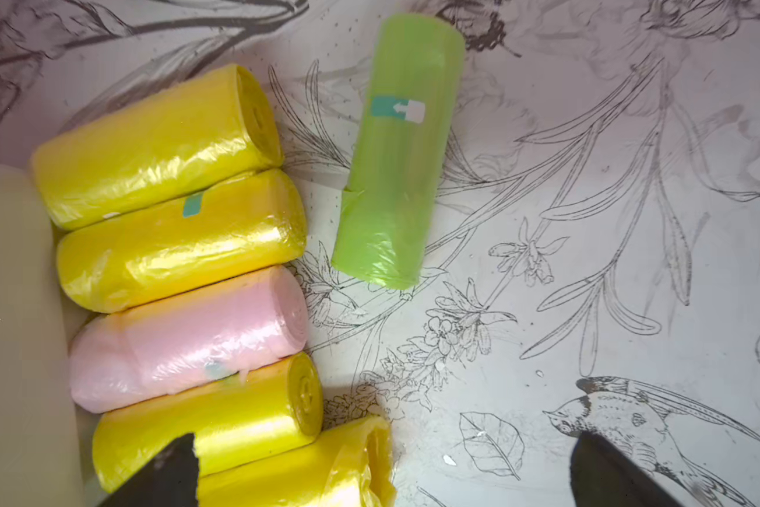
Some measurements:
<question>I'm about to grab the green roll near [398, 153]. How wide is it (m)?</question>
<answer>around 0.05 meters</answer>
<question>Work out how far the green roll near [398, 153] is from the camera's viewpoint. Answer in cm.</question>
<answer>around 20 centimeters</answer>
